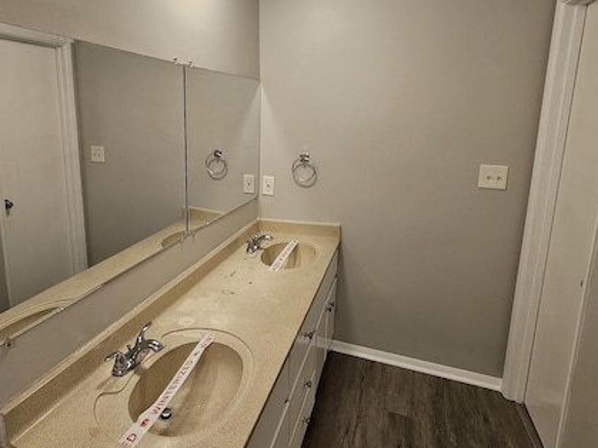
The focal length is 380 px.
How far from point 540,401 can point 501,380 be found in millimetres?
257

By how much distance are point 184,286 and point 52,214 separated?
692mm

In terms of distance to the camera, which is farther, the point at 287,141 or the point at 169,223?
the point at 287,141

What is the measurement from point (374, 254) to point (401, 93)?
0.93 meters

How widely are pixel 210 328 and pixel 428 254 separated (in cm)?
141

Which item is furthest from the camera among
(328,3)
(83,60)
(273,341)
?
(328,3)

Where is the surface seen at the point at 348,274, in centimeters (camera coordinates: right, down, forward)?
(28, 29, 243)

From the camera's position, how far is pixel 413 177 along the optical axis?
2183 millimetres

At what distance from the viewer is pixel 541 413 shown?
7.04 ft

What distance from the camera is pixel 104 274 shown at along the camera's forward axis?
1115 mm

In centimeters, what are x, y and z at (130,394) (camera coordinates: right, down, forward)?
(-48, 47, 105)

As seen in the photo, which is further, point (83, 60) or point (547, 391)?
point (547, 391)

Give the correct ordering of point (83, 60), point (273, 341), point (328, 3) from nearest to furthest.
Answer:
1. point (83, 60)
2. point (273, 341)
3. point (328, 3)

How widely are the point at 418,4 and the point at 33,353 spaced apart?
2.21 metres

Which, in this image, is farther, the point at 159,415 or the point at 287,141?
the point at 287,141

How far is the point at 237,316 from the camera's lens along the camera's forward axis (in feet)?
4.74

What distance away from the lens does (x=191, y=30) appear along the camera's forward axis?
1434 millimetres

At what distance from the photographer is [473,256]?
225 centimetres

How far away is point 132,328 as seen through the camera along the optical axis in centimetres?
124

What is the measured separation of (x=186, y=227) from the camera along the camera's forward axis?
159 centimetres

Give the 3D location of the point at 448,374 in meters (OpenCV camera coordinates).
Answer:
(0.84, 0.86, 2.48)

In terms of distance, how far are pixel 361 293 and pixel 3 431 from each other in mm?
1932

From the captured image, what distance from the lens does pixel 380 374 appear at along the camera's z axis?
2.46 m
